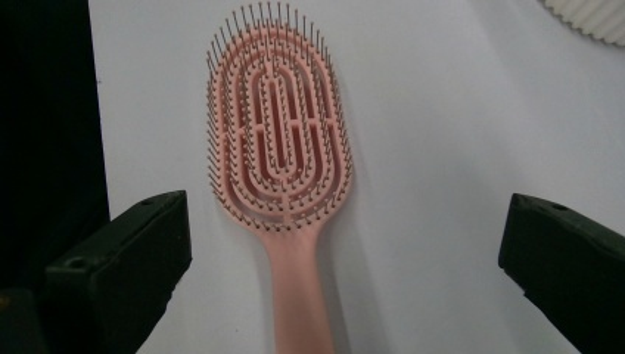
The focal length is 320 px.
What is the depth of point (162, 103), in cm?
18.7
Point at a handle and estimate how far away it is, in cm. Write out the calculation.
Location: (299, 313)
Edge pixels: (272, 296), (321, 290)
Size in the image = sqrt((321 - 272)^2 + (296 - 290)^2) = 49 px
True size: about 2.1 cm
Depth = focal length * true size / size in the image = 320 * 2.1 / 49 = 13.7 cm
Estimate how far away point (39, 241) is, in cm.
23.5
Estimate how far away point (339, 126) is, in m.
0.171
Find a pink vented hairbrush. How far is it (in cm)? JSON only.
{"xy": [280, 168], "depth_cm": 15.8}
